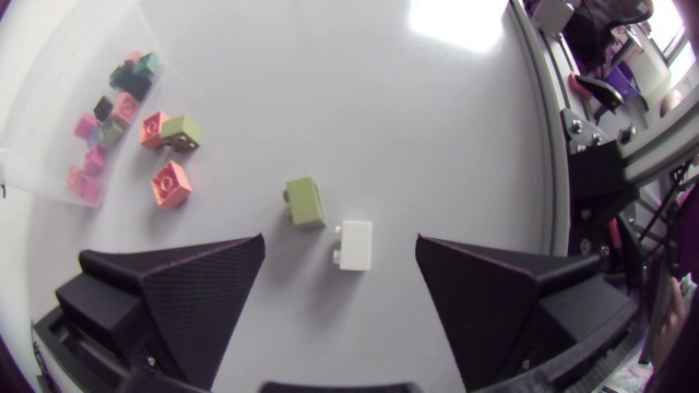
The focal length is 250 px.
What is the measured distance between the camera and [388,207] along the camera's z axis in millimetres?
192

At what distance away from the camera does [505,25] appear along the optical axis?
269mm

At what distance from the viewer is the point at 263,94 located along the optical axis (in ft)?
0.766

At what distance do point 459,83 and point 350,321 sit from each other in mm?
250

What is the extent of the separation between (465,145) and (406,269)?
123mm

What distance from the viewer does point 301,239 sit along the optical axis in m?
0.188

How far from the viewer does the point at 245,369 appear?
152 millimetres

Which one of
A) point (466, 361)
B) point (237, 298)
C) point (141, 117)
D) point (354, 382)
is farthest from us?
point (141, 117)

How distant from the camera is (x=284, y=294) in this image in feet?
0.572

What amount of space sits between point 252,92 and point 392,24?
18.9cm

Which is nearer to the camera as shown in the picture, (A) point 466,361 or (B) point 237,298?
(A) point 466,361

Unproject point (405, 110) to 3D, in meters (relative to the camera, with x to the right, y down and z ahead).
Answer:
(0.062, -0.063, 0.220)

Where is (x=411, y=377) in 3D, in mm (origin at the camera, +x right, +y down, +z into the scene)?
(58, 161, 146)

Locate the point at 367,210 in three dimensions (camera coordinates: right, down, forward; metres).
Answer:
(0.022, 0.025, 0.193)

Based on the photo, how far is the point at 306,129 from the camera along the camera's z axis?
21.8 cm

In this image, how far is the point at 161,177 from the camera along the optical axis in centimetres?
19.1

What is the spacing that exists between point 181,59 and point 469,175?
14.97 inches

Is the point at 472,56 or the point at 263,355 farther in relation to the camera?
the point at 472,56

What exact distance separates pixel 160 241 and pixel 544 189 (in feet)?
1.269

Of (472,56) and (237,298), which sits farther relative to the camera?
(472,56)

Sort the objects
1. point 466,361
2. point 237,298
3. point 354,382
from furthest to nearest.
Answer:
point 354,382 → point 237,298 → point 466,361

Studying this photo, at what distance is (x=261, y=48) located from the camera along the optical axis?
0.845 feet

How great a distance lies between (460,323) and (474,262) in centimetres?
2.5
